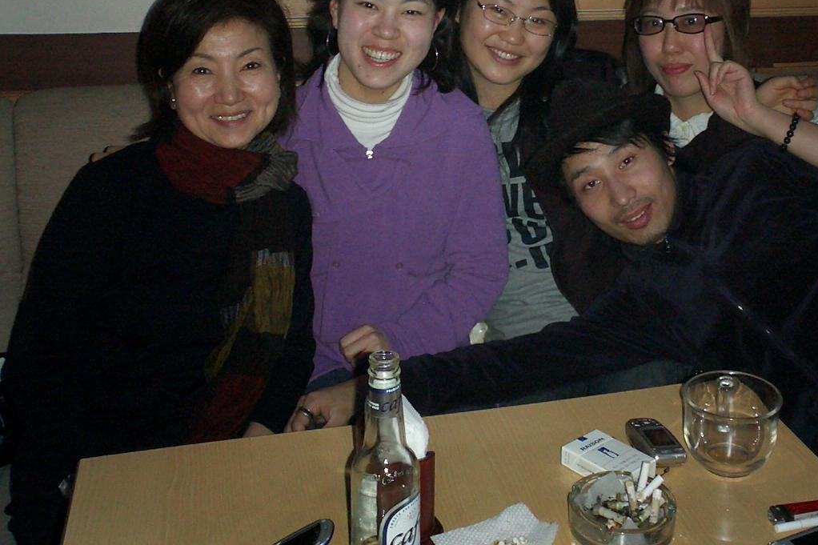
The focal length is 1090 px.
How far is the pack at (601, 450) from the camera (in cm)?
120.5
